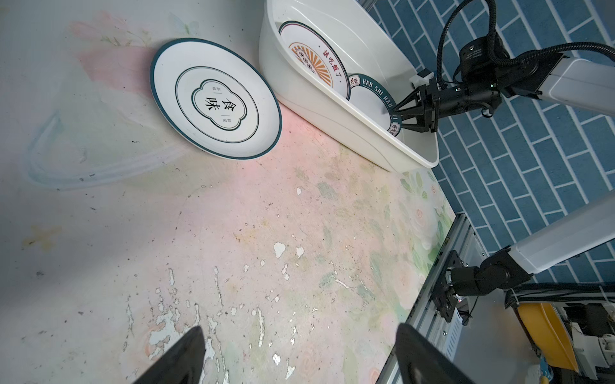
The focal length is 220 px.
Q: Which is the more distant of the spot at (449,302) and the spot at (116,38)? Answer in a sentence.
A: Comparing the spot at (116,38) and the spot at (449,302), the more distant object is the spot at (449,302).
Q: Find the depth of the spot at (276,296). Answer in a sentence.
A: The range from the camera to the spot at (276,296) is 0.286 m.
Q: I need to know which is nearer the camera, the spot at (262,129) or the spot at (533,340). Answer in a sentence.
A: From the camera's viewpoint, the closer of the spot at (262,129) and the spot at (533,340) is the spot at (262,129).
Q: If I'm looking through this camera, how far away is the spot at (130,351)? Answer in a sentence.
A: From the viewpoint of this photo, the spot at (130,351) is 0.195 m away.
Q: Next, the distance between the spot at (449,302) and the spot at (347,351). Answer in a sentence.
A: A straight line from the spot at (449,302) to the spot at (347,351) would be 0.321 m long.
